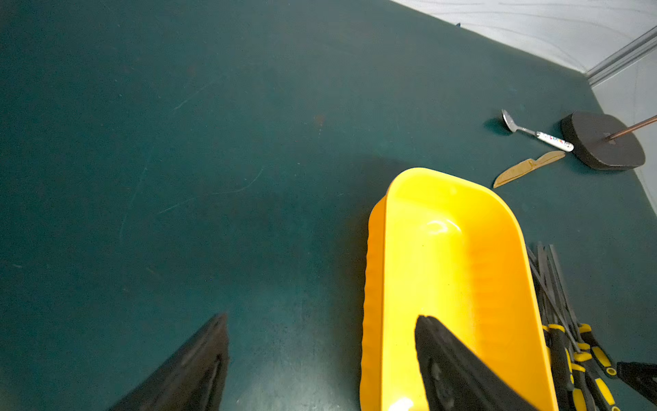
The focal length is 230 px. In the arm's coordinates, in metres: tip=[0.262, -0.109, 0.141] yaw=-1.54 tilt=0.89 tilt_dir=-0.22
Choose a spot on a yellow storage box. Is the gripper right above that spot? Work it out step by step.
Yellow storage box: at (448, 264)
Going straight down, the gripper lands at: (284, 314)
Gap right in the picture ≈ 0.196 m
Gap up in the picture ≈ 0.049 m
Picture right, in the arm's axes = (cos(yaw), sin(yaw)) = (cos(-1.54), sin(-1.54)) = (0.031, -1.000)
Picture up, in the arm's axes = (-sin(yaw), cos(yaw)) = (1.000, 0.031)
Move = gap right × picture right + gap up × picture up = 0.196 × (0.031, -1.000) + 0.049 × (1.000, 0.031) = (0.055, -0.194) m
Target = tip + move = (0.262, -0.109) + (0.055, -0.194) = (0.317, -0.303) m
Length of the move = √(0.055² + (-0.194)²) = 0.202 m
Lined up (within 0.02 m)? 0.202 ≥ 0.02, so no
